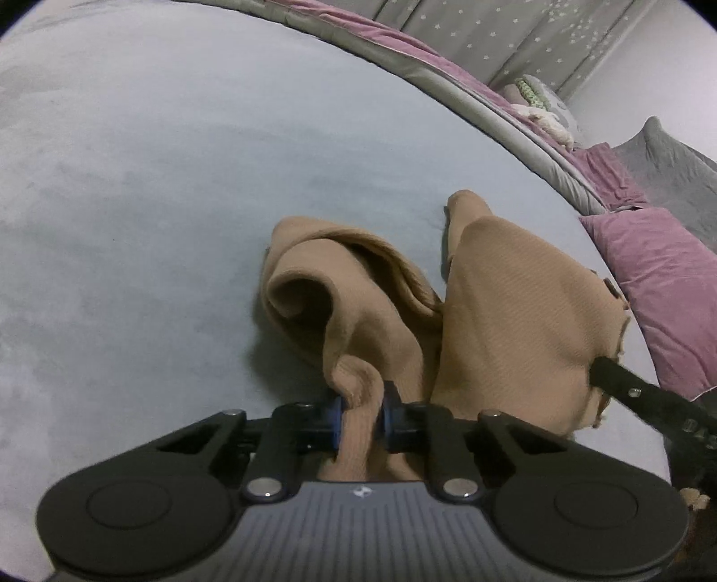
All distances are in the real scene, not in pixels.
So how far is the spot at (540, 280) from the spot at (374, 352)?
0.096 m
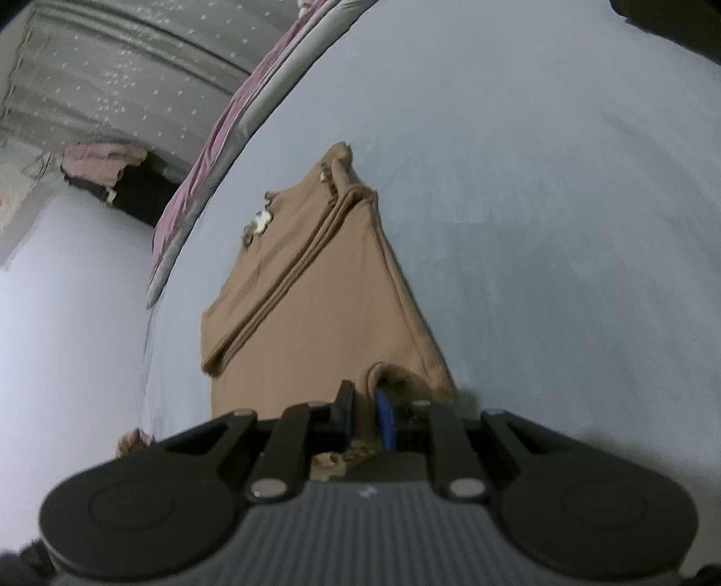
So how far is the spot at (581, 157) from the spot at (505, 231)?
0.076 m
